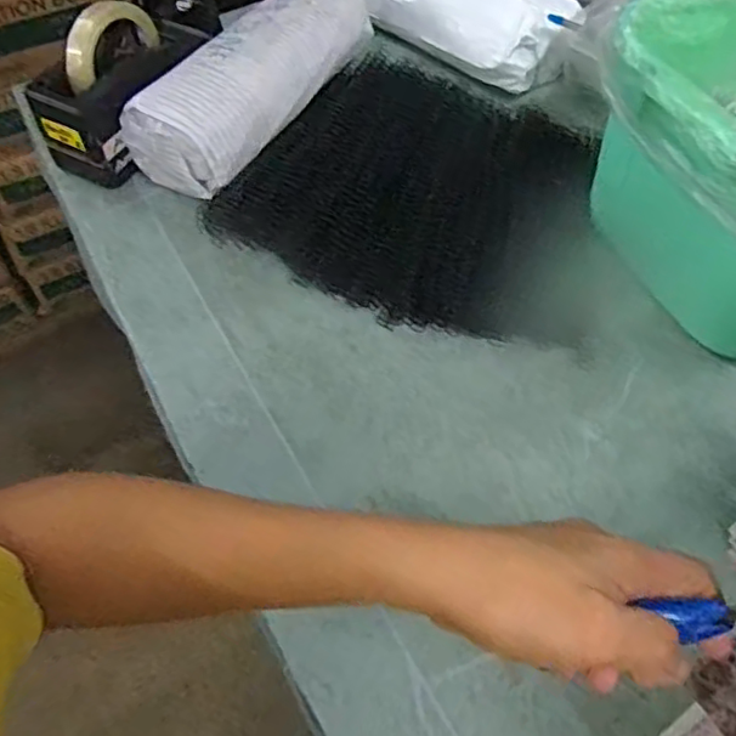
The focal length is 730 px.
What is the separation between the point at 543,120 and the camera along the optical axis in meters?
0.67

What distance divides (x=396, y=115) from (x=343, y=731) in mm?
475

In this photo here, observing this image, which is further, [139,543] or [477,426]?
[477,426]

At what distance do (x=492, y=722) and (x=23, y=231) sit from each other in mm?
1356

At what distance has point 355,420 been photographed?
53.5 cm

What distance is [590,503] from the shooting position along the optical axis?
0.51 m

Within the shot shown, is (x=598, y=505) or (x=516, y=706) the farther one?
(x=598, y=505)

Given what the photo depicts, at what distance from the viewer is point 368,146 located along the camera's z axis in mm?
617

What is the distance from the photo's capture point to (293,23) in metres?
0.68

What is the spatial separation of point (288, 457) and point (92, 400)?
1.49 meters

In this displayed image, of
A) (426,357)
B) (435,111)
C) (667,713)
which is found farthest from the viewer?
(435,111)

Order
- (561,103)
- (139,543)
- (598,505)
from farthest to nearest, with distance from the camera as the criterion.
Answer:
1. (561,103)
2. (598,505)
3. (139,543)

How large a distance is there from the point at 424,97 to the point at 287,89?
0.13 meters

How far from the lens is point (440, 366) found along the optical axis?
1.821 feet

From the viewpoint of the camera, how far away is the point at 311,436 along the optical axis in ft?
1.74

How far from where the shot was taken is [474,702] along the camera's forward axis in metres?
0.44

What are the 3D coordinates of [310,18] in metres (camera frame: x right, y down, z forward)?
(-0.056, -0.339, 0.682)

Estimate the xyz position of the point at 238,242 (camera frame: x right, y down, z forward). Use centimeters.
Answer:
(-11.2, -10.9, 62.0)

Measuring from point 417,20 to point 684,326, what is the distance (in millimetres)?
419

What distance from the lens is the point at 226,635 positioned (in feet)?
4.40

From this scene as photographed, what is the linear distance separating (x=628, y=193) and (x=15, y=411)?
166.1 cm

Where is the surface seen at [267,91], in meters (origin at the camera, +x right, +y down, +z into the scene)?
(-0.091, -0.251, 0.641)

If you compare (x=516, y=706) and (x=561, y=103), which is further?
(x=561, y=103)
